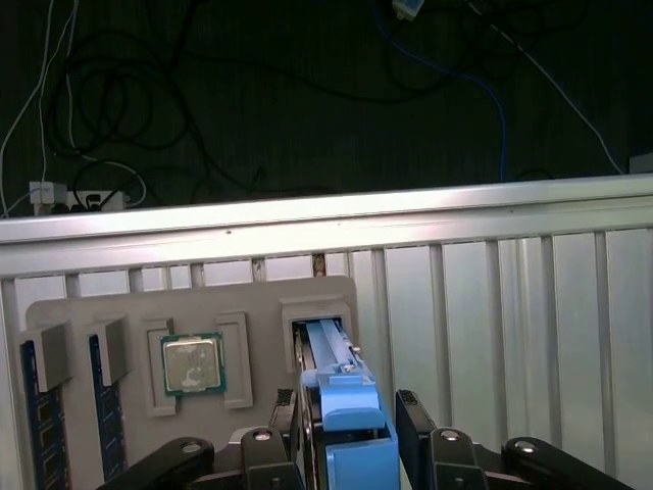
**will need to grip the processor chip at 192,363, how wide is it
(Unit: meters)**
Approximately 0.037 meters

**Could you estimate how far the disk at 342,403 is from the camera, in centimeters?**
Approximately 12.4 centimeters

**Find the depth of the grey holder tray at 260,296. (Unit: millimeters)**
Approximately 260 millimeters

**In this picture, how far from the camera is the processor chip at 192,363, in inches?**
Approximately 9.7 inches

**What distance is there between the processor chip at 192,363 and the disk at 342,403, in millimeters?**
Approximately 151 millimeters

